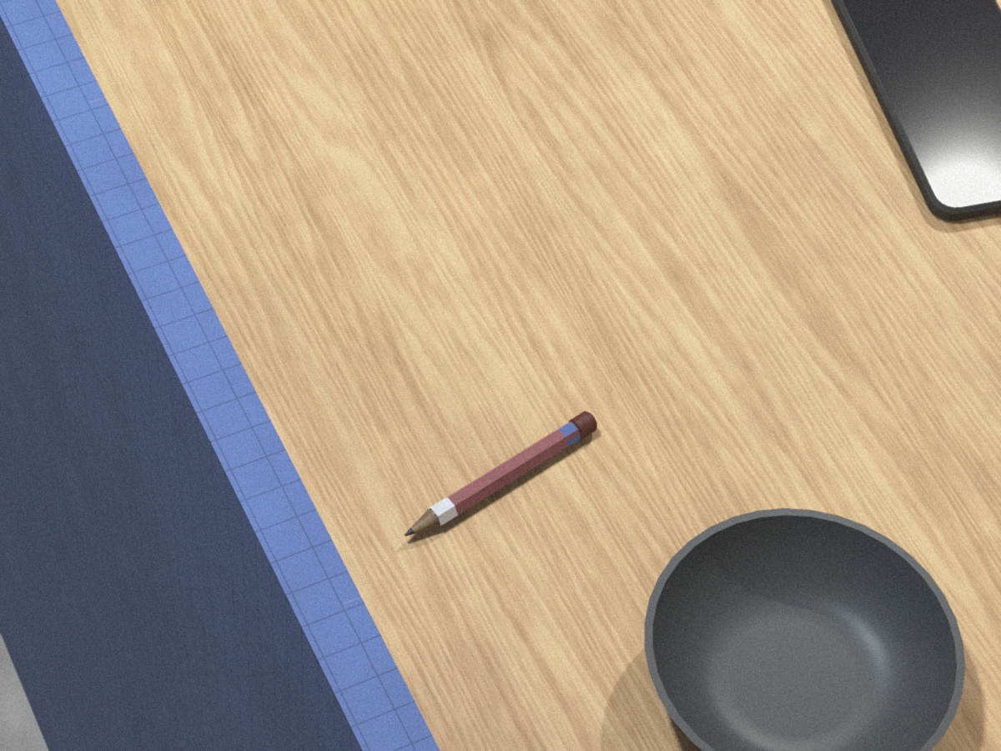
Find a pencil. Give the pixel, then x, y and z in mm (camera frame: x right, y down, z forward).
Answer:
[505, 472], at (2, 36, 869)

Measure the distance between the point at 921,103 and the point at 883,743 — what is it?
30.6cm

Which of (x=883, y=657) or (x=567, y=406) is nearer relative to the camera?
(x=883, y=657)

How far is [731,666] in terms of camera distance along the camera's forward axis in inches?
32.75

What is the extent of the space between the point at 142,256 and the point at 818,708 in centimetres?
28.7

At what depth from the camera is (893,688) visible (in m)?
0.828

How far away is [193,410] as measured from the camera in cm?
72.2

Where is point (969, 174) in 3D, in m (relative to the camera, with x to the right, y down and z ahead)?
(0.196, -0.084, 0.968)

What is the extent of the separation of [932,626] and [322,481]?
0.230 metres

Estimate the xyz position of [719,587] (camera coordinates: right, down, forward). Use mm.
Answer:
(79, 77, 842)

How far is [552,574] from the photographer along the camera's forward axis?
85.4 centimetres

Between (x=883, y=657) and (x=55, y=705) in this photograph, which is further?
(x=55, y=705)

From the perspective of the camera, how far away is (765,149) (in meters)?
0.980

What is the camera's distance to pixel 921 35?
101.3 centimetres

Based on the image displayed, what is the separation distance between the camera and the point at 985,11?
1.024 m

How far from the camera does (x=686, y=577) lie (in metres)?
0.833

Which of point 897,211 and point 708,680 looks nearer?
point 708,680

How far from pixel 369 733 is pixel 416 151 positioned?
36.5 centimetres
